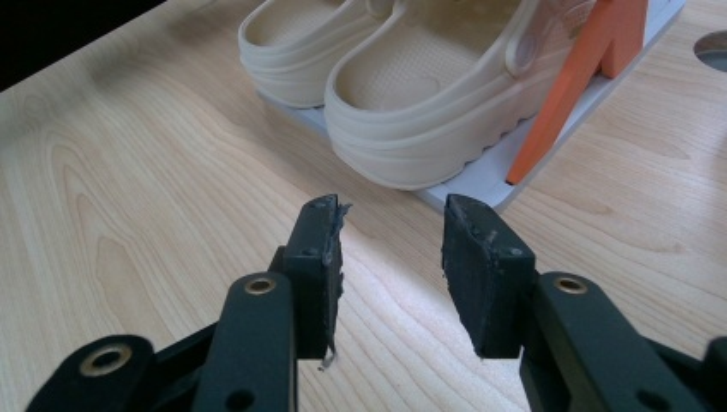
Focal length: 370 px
more distant: the spot at pixel (400, 363) or the spot at pixel (170, 357) - the spot at pixel (400, 363)
camera range to the spot at pixel (467, 369) - 7 inches
range to the spot at pixel (571, 38) - 8 inches
the spot at pixel (414, 109) depth - 7 inches
camera range to the spot at pixel (415, 395) - 6 inches
the spot at pixel (47, 315) camera distance - 9 inches
